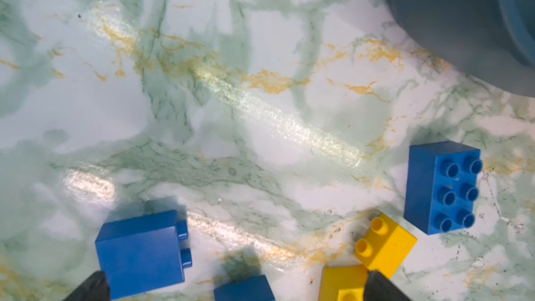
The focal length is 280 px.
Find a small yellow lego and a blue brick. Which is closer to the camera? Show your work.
Small yellow lego: at (387, 243), depth ≈ 17.0 cm
Blue brick: at (144, 256), depth ≈ 14.0 cm
Depths: 14.0 < 17.0
Closer to the camera: blue brick
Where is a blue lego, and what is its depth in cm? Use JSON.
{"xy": [445, 165], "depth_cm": 16.1}
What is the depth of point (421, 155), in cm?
17.2
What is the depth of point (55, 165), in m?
0.137
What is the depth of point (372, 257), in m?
0.172
